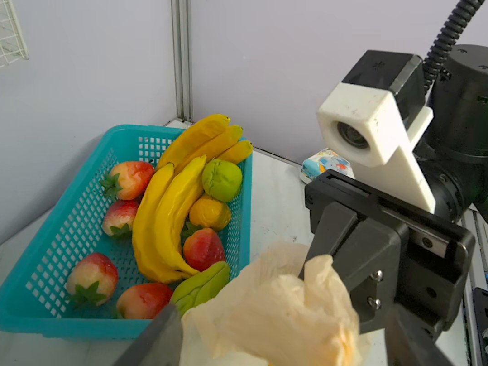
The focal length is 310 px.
In the camera view, which side of the green round fruit at (222,180), right or left, faces away from the gripper?
left
Would the test x < width / 2 evaluate to true for the teal basket at (57,248)?
yes
If this photo were mirrored left to right, would the teal basket at (57,248) end up on the right half?
yes
